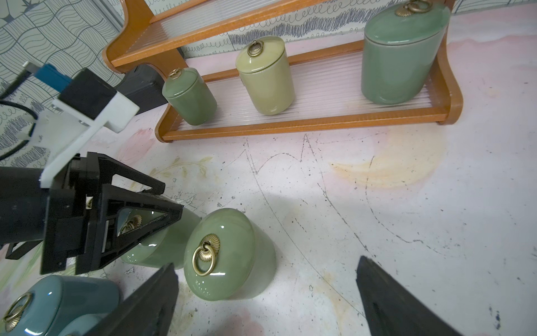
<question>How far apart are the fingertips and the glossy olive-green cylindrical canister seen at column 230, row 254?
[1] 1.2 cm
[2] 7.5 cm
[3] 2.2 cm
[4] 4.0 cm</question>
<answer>2</answer>
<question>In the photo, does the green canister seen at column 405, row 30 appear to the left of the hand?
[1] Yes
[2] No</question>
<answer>2</answer>
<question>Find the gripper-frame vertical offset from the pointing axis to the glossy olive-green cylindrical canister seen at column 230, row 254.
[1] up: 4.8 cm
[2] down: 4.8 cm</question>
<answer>2</answer>
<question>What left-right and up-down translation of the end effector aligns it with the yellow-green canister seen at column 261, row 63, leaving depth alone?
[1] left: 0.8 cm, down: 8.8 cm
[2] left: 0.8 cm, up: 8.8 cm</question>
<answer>2</answer>
